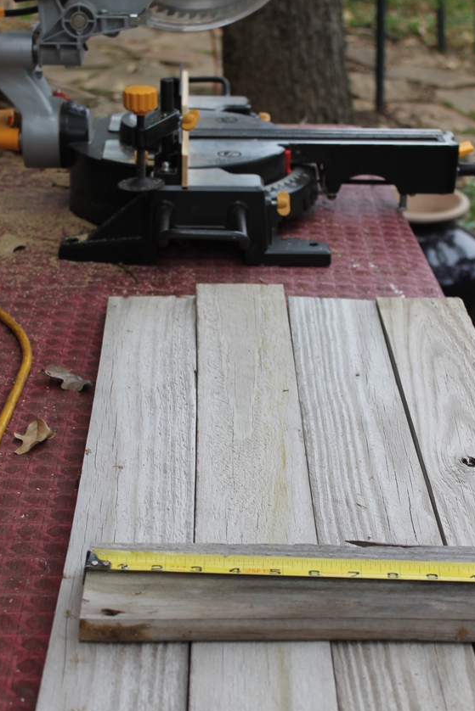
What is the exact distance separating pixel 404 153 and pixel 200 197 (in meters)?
0.64

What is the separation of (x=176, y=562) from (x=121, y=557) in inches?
3.2

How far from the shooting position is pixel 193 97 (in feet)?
8.95

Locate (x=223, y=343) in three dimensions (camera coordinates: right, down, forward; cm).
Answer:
(-3, -3, 174)

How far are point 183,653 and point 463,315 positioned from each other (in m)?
1.09

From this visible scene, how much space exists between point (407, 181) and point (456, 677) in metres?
1.59

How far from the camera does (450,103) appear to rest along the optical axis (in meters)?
6.09

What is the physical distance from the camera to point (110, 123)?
2341 millimetres

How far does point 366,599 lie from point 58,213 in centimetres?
164

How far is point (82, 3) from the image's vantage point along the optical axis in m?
2.08

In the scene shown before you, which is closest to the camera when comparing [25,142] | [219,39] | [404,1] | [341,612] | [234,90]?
[341,612]

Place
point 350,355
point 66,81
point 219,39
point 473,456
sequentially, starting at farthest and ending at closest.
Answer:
point 219,39
point 66,81
point 350,355
point 473,456

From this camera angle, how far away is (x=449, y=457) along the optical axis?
1.46m

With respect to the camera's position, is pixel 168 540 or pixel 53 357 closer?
pixel 168 540

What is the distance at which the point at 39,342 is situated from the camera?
1804mm

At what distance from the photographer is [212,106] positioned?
2648mm

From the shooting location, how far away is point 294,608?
3.67 ft

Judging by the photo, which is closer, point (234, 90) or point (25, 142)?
point (25, 142)

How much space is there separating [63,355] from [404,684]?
1009mm

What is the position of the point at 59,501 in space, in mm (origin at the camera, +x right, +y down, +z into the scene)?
(-299, 247, 1377)

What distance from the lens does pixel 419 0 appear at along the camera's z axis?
8047 mm

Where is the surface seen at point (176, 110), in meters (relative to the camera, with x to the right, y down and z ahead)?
(-0.15, -0.62, 2.05)

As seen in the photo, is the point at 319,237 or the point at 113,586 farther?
the point at 319,237
